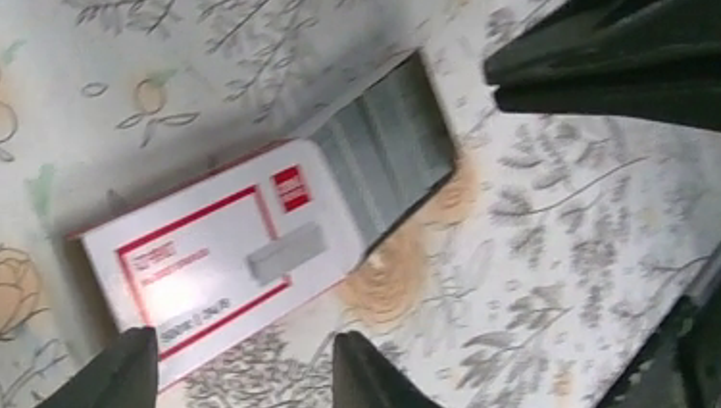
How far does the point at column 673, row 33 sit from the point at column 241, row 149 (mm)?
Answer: 104 mm or so.
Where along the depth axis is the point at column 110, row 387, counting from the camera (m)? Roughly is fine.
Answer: Around 0.10 m.
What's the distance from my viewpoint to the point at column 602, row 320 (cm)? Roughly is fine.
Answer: Estimated at 34 cm.
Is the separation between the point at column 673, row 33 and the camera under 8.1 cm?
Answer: no
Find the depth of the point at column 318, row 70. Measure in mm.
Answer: The depth is 232 mm.
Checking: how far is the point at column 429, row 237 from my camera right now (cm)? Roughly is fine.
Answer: Depth: 26 cm.
